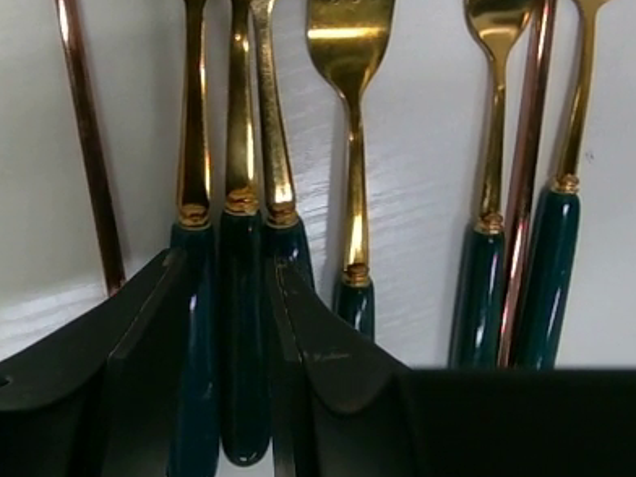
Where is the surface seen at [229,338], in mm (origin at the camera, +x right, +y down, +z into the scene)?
(-23, 26, 164)

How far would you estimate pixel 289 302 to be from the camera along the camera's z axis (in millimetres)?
110

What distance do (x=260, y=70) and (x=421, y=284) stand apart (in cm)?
9.1

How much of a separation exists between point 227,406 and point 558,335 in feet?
0.381

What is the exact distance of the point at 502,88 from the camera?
18.5cm

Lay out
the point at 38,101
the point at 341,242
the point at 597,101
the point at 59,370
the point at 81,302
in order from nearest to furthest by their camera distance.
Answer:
the point at 59,370 < the point at 38,101 < the point at 81,302 < the point at 341,242 < the point at 597,101

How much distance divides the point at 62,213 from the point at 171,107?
3.6cm

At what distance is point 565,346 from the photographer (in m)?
0.242

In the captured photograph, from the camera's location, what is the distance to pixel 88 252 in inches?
6.05

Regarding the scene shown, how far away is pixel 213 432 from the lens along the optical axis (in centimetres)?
17.4

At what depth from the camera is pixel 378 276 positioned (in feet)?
0.639

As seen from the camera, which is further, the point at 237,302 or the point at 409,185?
the point at 409,185

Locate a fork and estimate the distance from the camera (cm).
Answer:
(352,44), 16.1 cm

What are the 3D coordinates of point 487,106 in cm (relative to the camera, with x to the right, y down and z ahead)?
(4.9, -3.9, 18.9)

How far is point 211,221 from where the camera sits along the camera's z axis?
6.12 inches

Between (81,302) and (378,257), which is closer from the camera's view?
(81,302)

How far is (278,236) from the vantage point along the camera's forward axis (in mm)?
158

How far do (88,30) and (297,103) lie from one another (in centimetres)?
5.5
